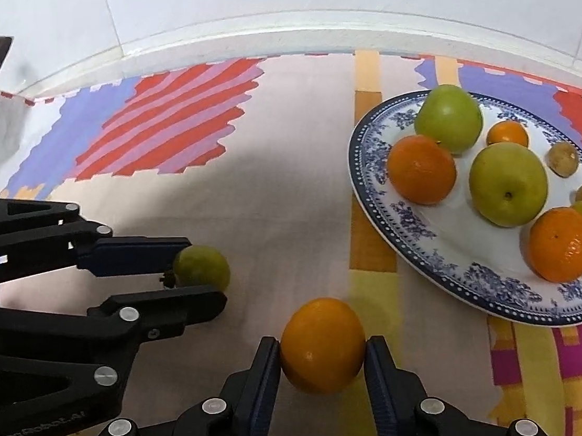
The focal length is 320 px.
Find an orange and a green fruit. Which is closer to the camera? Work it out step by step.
Orange: pixel (322, 345), depth: about 10.6 cm
Green fruit: pixel (202, 267), depth: about 13.5 cm
Depths: 10.6 < 13.5
Closer: orange
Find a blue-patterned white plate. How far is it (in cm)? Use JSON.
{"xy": [501, 302], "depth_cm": 13.7}
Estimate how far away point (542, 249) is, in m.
0.139
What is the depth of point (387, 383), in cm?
8.5
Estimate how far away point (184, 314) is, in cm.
11.7
